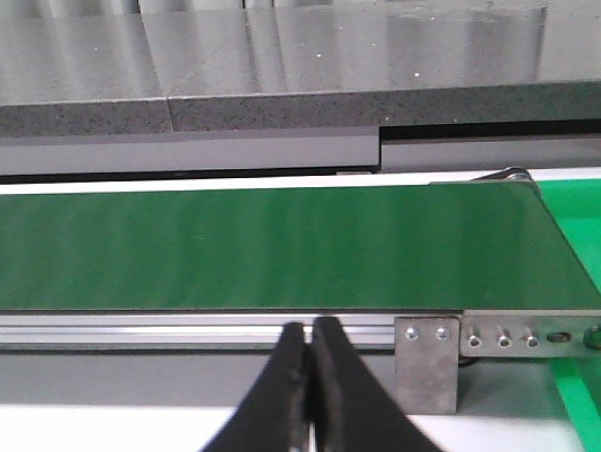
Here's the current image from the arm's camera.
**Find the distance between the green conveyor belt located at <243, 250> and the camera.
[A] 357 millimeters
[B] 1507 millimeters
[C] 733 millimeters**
[A]

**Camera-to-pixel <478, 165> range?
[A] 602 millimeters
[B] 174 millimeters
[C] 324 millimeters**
[A]

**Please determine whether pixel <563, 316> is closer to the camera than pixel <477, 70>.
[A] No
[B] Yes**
[B]

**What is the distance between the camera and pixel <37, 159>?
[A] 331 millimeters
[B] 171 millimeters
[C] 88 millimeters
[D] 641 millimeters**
[D]

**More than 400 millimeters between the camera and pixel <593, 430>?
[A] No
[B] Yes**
[A]

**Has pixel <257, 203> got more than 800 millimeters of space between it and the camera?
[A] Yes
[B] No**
[B]

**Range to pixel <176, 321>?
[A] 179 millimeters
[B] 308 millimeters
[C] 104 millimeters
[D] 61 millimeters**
[B]

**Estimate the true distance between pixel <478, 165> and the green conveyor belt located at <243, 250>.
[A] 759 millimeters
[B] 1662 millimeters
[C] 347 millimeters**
[C]

